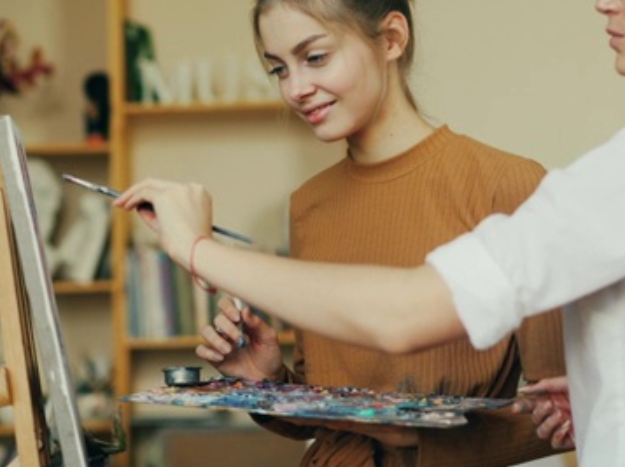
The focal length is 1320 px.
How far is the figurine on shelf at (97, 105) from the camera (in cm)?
458.2
